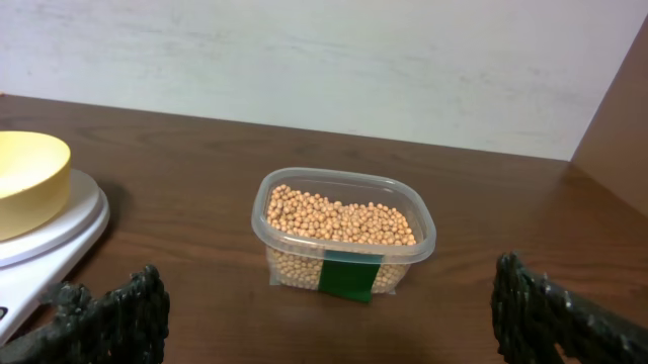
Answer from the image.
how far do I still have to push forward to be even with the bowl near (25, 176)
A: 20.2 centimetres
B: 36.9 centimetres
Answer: A
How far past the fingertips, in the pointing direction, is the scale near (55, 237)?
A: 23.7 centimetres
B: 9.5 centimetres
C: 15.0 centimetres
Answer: C
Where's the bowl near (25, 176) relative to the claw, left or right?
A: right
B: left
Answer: B
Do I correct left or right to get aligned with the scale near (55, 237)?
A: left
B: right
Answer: A
